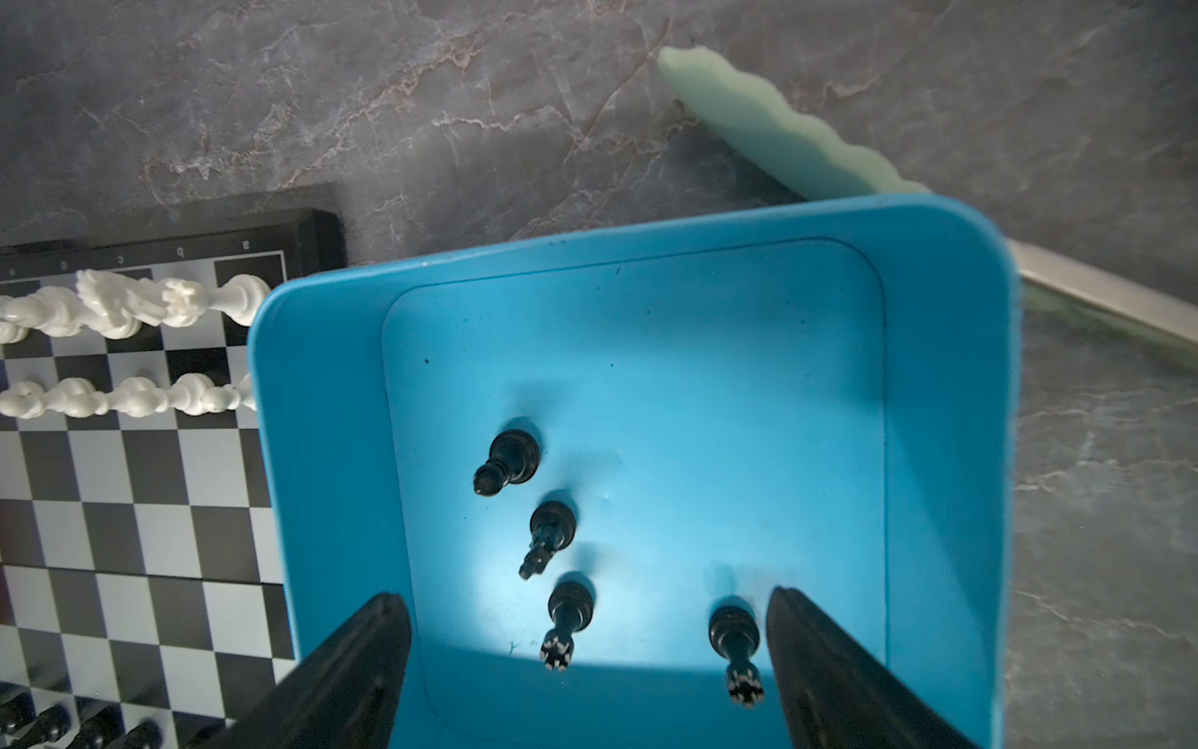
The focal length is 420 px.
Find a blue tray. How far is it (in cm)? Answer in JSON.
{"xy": [759, 372], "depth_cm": 14.3}
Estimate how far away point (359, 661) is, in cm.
7.5
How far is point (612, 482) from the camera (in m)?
0.158
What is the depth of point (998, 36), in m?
0.122
